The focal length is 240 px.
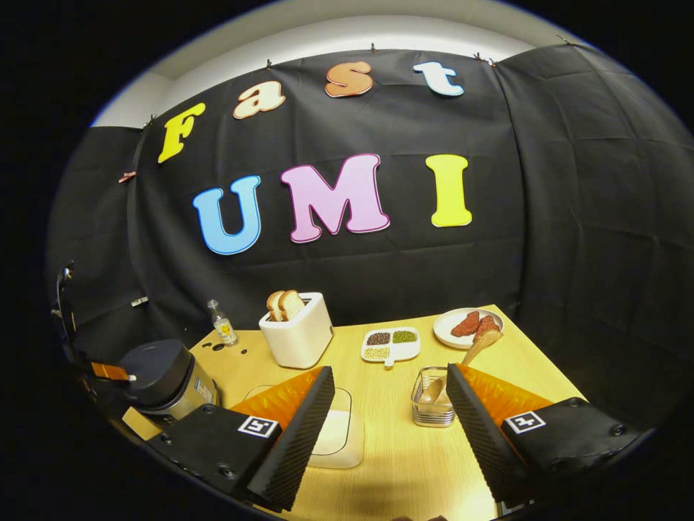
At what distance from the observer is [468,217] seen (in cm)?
76.6

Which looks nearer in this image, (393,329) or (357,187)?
(393,329)

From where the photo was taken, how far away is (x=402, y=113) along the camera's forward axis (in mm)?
709

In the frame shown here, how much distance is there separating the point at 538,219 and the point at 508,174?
0.831ft

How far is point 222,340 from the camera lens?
0.724 metres

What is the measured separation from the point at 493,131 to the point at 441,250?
0.656 meters

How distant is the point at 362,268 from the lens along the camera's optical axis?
816 millimetres

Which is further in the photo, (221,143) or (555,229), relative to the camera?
(221,143)

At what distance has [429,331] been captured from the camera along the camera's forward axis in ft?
1.993

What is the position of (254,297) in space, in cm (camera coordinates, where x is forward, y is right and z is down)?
(86.2, -37.4, 15.9)

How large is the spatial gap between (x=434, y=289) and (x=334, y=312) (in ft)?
1.284

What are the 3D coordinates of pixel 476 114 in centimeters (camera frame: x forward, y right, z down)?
(68.7, 50.8, -72.3)

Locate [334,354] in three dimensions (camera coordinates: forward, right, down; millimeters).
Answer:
(604, -44, 296)

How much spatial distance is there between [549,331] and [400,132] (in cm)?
109.2

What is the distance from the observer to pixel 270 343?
54.6 cm

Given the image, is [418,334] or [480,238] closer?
[418,334]

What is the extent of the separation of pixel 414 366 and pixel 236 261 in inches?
29.31

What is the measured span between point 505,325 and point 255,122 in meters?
1.187

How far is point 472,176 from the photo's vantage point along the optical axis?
0.739 m

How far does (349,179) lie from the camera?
2.498 ft

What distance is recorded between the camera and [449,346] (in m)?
0.505
